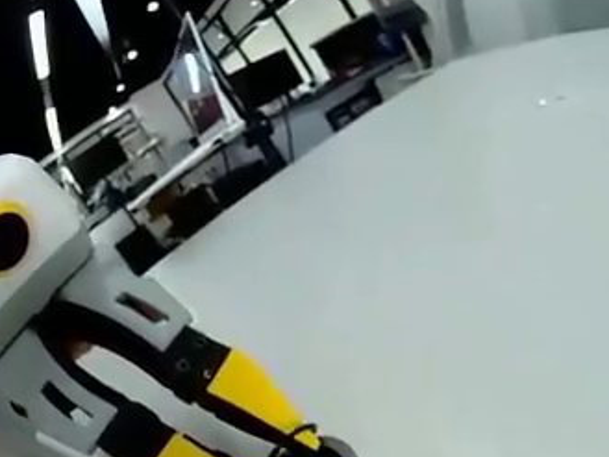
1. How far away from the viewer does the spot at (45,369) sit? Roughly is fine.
0.12 m
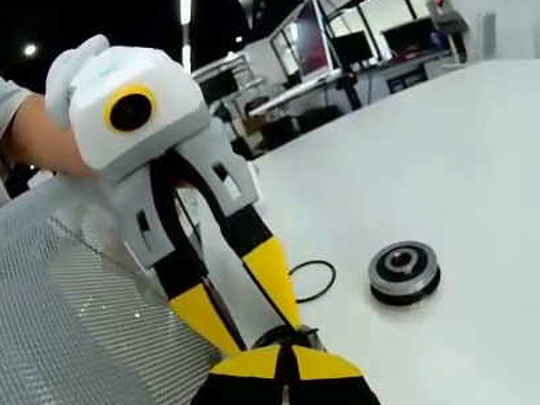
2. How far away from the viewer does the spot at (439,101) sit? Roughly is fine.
0.45 m
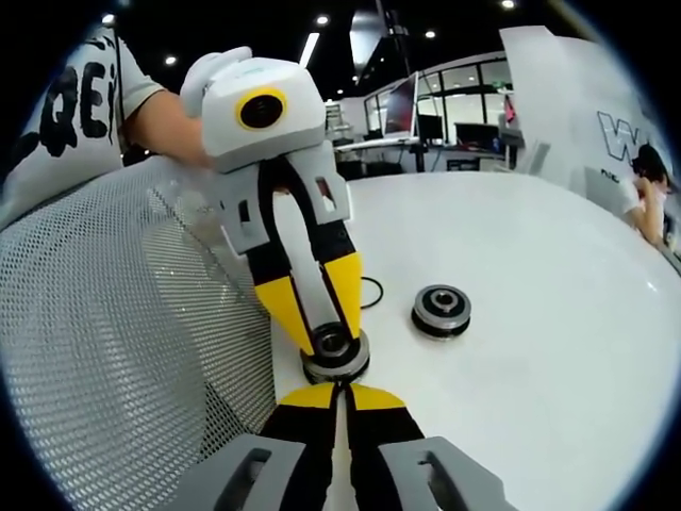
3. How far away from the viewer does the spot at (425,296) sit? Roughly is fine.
0.15 m
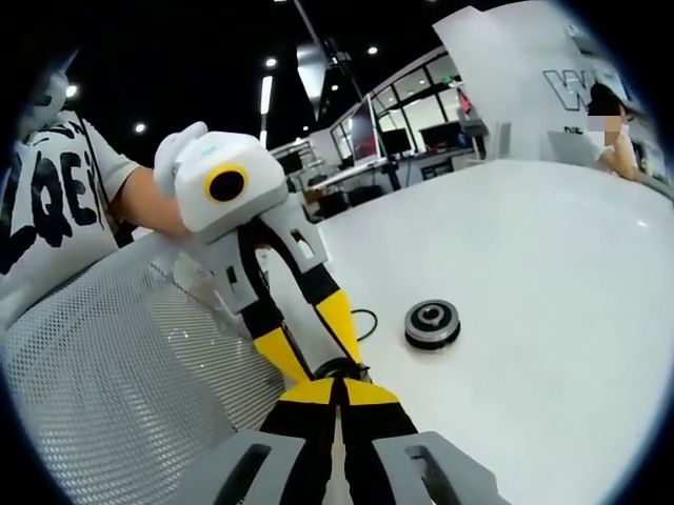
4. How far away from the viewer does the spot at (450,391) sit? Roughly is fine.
0.11 m
